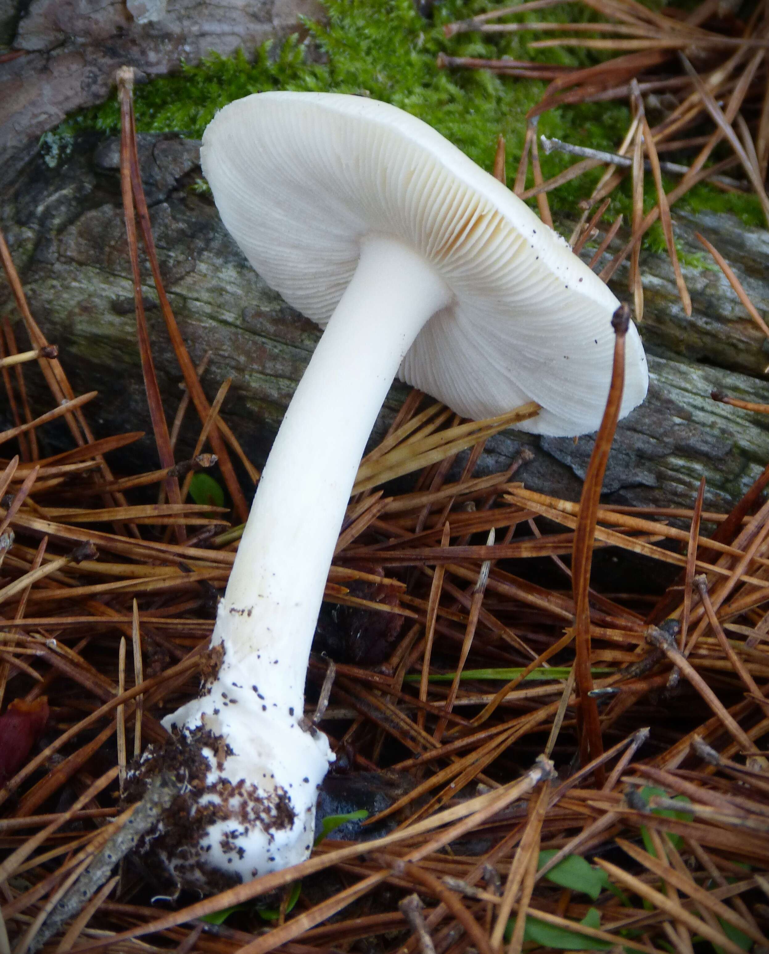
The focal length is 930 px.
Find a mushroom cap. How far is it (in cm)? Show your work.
Pixel: (437, 214)
Endpoints: (220, 114), (639, 401)
Span in pixels = sqrt((639 - 220)**2 + (401 - 114)**2) = 508 px
Actual span ~ 8.0 cm
Distance from the camera = focal length * actual span / span in pixels = 930 * 8.0 / 508 = 14.6 cm
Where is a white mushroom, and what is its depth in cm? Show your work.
Pixel: (384, 316)
Endpoints: (229, 871), (435, 133)
Span in pixels = sqrt((435 - 229)**2 + (871 - 133)**2) = 766 px
Actual span ~ 11.8 cm
Distance from the camera = focal length * actual span / span in pixels = 930 * 11.8 / 766 = 14.3 cm
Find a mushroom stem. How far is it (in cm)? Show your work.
Pixel: (291, 585)
Endpoints: (205, 885), (386, 241)
Span in pixels = sqrt((386 - 205)**2 + (885 - 241)**2) = 669 px
Actual span ~ 10.2 cm
Distance from the camera = focal length * actual span / span in pixels = 930 * 10.2 / 669 = 14.2 cm
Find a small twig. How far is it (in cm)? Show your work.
Pixel: (629, 160)
Endpoints: (539, 141), (747, 187)
Span in pixels = sqrt((747 - 539)**2 + (187 - 141)**2) = 213 px
Actual span ~ 4.3 cm
Distance from the camera = focal length * actual span / span in pixels = 930 * 4.3 / 213 = 18.8 cm
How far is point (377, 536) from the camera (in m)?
0.17
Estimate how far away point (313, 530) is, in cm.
14.4
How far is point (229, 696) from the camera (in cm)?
13.6
